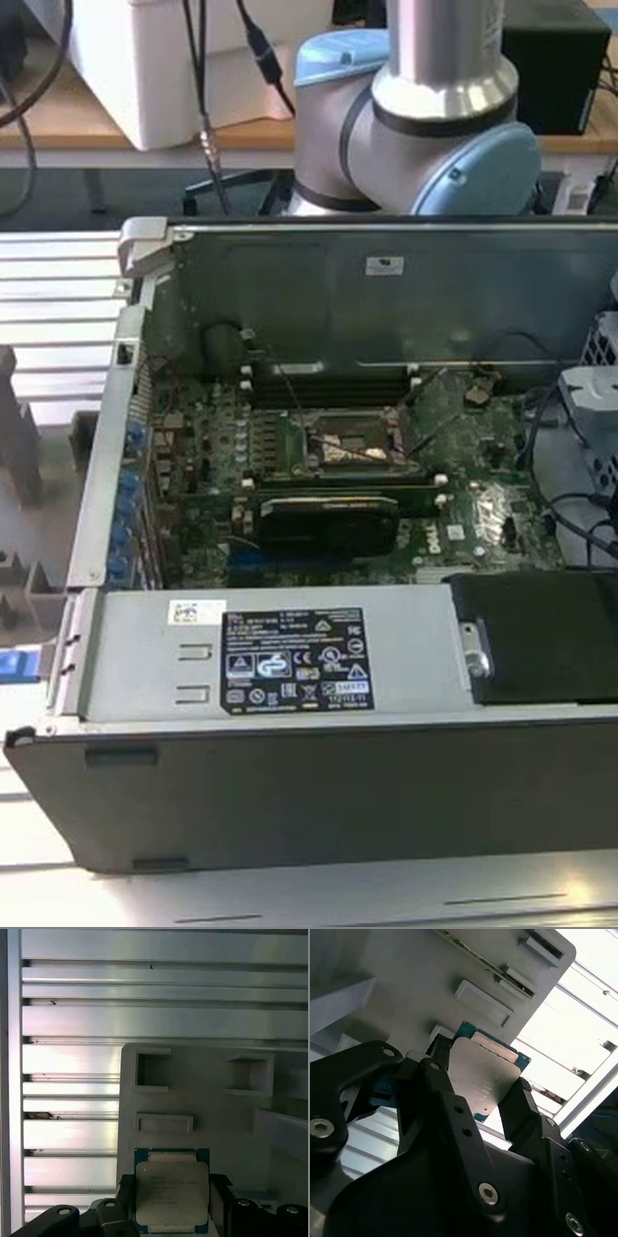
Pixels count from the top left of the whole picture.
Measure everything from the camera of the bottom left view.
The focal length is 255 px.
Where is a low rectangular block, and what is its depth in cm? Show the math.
Position in the image: (165, 1123)
Endpoints: (136, 1122), (192, 1124)
Size in pixels = √((192 - 136)² + (1124 - 1122)²) = 56 px
Real size ≈ 5.5 cm
Depth = focal length · real size / size in pixels = 255 · 5.5 / 56 = 25.0 cm
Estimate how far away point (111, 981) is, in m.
0.263
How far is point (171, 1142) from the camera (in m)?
0.258
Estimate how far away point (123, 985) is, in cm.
26.4
